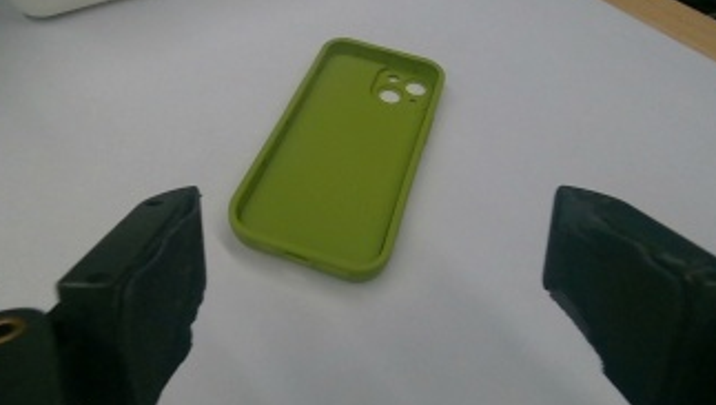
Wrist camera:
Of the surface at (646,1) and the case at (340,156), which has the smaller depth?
the case at (340,156)
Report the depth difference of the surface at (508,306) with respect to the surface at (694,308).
148 mm
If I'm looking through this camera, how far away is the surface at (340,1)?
340 mm
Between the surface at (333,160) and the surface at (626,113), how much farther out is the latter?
51 mm
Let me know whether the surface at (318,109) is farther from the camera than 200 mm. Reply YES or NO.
YES
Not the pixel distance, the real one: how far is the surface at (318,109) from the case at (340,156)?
35 mm
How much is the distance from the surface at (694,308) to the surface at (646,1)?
447 mm
